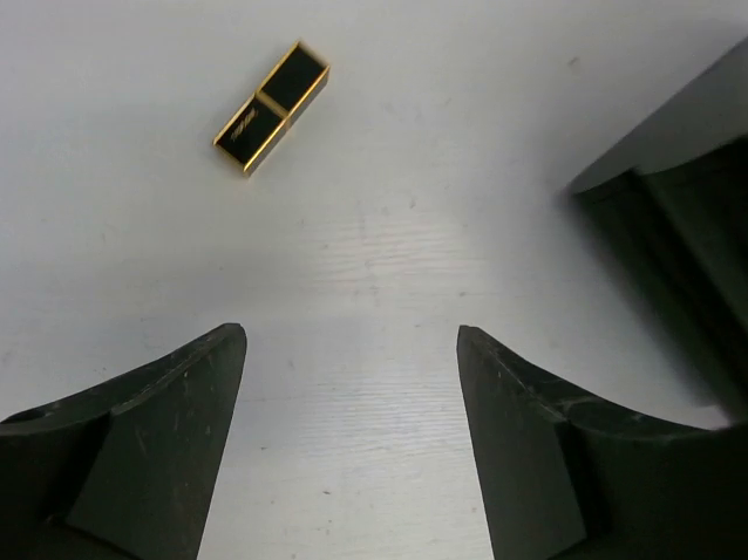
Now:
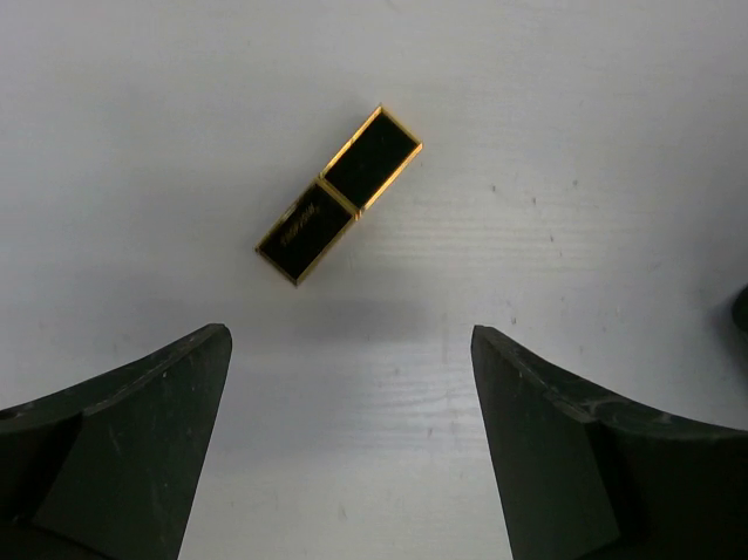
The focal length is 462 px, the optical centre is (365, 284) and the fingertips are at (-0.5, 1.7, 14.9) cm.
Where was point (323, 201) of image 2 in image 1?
[261, 108]
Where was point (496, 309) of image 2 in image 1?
[398, 196]
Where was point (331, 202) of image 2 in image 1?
[266, 109]
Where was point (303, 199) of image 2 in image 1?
[245, 106]
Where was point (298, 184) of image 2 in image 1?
[241, 98]
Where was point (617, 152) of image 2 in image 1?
[476, 79]
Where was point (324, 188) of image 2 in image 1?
[260, 98]
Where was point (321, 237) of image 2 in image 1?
[261, 137]
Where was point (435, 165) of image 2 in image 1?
[344, 91]
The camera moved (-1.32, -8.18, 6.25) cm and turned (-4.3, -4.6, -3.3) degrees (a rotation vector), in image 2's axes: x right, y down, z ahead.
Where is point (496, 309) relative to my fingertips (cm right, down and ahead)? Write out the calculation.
In image 1: (398, 196)
Lens distortion: small
Without the rotation = (398, 196) rotated by (4.3, 4.6, 3.3) degrees = (443, 162)
Disparity in y = 162 - 309 = -147 px
Pixels from centre = 162 - 284 = -122 px
Depth = (focal length * move down - pixels from centre * move ahead) / disparity = (462 * (-8.18) - (-122) * 6.25) / (-147) = (-3779.16 - (-762.5)) / (-147) = -3016.66 / (-147) = 20.5 cm
Right of the camera = (x - centre x) * depth / focal length = (496 - 365) * 20.5 / 462 = 5.8 cm
Down from the camera = (y - centre y) * depth / focal length = (309 - 284) * 20.5 / 462 = 1.1 cm
Offset = (right, down, depth) - fingertips = (5.8, 1.1, 20.5) - (-0.5, 1.7, 14.9) = (6.3, -0.6, 5.6) cm
Would the fingertips close on that exact spot? no
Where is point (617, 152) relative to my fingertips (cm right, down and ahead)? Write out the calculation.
In image 1: (476, 79)
Lens distortion: small
Without the rotation = (476, 79) rotated by (4.3, 4.6, 3.3) degrees = (535, 39)
Disparity in y = 39 - 152 = -113 px
Pixels from centre = 39 - 284 = -245 px
Depth = (focal length * move down - pixels from centre * move ahead) / disparity = (462 * (-8.18) - (-245) * 6.25) / (-113) = (-3779.16 - (-1531.25)) / (-113) = -2247.91 / (-113) = 19.9 cm
Right of the camera = (x - centre x) * depth / focal length = (617 - 365) * 19.9 / 462 = 10.9 cm
Down from the camera = (y - centre y) * depth / focal length = (152 - 284) * 19.9 / 462 = -5.7 cm
Offset = (right, down, depth) - fingertips = (10.9, -5.7, 19.9) - (-0.5, 1.7, 14.9) = (11.4, -7.4, 5.0) cm
Would the fingertips close on that exact spot? no
